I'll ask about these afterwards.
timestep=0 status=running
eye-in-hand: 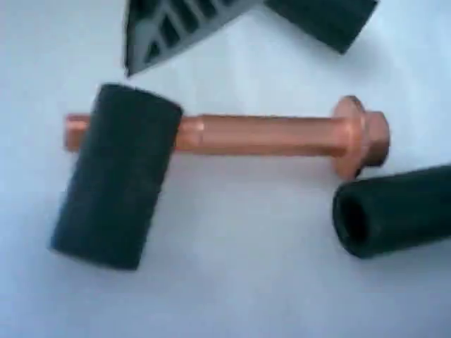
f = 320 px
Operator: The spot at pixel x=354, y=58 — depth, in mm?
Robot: 151 millimeters
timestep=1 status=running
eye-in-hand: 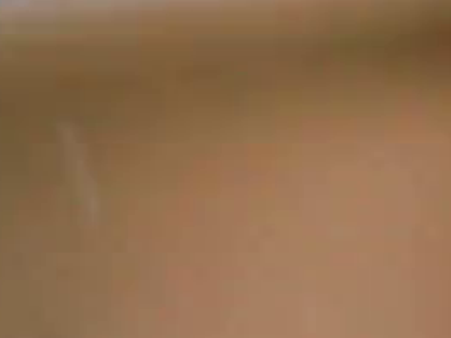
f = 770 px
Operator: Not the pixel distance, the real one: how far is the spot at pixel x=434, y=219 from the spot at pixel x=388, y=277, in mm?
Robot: 24 millimeters
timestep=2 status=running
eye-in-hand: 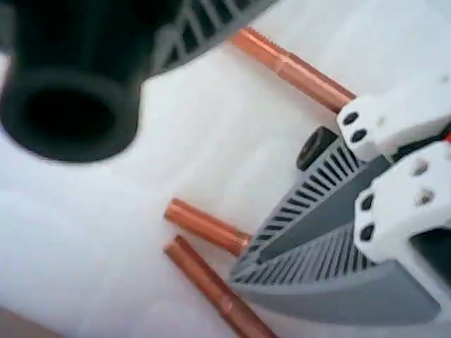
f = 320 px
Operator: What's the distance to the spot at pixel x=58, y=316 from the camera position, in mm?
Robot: 243 millimeters
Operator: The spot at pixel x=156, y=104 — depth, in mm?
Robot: 264 millimeters
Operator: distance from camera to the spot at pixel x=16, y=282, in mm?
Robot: 243 millimeters
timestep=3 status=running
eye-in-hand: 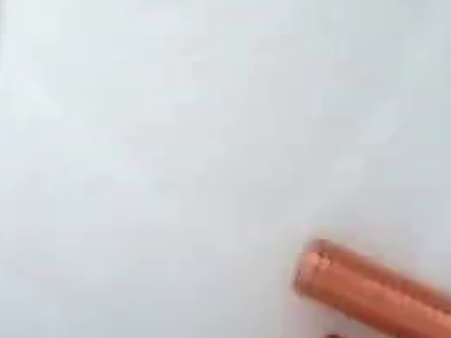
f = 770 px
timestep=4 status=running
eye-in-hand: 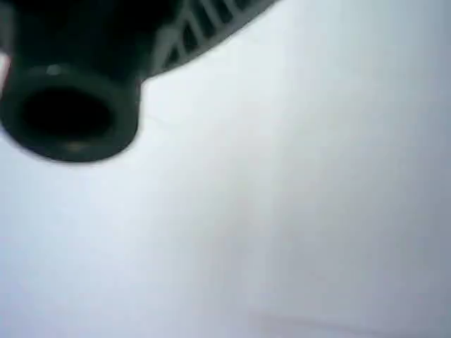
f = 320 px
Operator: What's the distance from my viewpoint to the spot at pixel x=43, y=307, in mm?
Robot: 220 millimeters
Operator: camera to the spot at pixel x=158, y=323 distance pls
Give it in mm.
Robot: 230 millimeters
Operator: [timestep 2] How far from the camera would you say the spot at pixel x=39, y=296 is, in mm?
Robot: 244 millimeters
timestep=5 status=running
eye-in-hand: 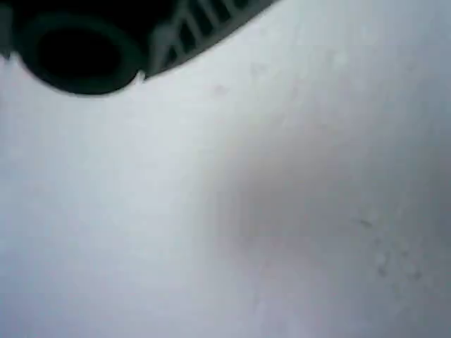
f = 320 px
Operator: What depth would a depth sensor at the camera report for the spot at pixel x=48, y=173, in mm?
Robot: 197 millimeters
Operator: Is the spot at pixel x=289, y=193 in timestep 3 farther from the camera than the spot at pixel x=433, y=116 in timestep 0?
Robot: yes
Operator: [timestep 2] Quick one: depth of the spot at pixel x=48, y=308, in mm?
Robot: 244 millimeters
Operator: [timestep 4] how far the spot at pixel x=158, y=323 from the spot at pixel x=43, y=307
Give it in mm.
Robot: 79 millimeters
